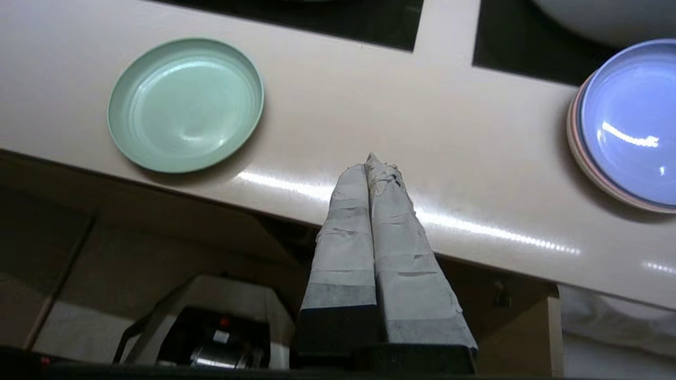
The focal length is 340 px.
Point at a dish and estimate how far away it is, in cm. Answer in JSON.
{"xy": [186, 104], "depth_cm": 43.8}
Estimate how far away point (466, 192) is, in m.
0.407
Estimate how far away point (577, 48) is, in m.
0.469
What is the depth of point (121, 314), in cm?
119.1
